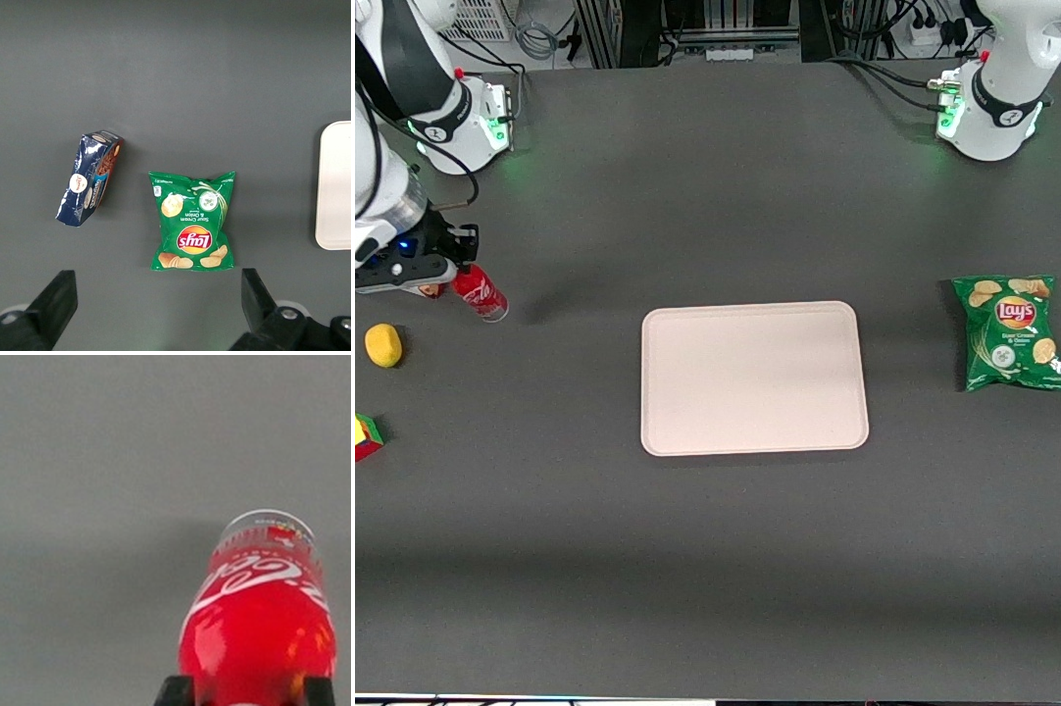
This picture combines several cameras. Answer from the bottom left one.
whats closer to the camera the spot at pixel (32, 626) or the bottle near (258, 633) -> bottle near (258, 633)
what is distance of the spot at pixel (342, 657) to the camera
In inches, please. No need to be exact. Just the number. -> 16
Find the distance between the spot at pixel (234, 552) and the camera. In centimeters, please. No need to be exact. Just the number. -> 26
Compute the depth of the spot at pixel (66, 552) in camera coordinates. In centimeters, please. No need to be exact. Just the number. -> 42
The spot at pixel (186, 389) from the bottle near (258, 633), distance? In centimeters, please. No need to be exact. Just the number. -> 23
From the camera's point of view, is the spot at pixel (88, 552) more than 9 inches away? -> Yes.
